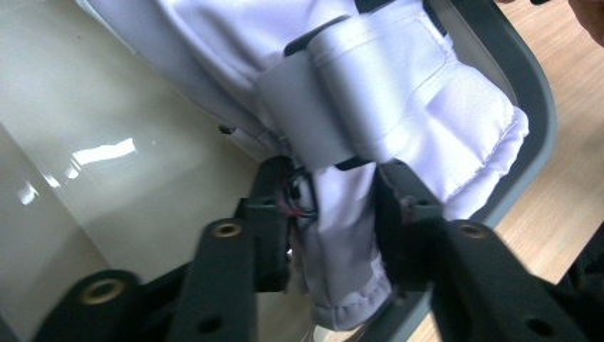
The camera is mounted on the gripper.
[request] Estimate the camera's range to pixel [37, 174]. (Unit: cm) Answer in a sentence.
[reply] It's roughly 13.6cm from the lens.
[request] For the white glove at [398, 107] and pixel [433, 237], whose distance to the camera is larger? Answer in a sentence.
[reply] It's the white glove at [398, 107].
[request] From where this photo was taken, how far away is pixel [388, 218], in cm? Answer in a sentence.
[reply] The camera is 8.3cm from pixel [388, 218].
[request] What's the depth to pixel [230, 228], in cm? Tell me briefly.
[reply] Estimated at 7.3cm.
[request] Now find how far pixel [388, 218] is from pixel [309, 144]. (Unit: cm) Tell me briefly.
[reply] Looks like 3.3cm.
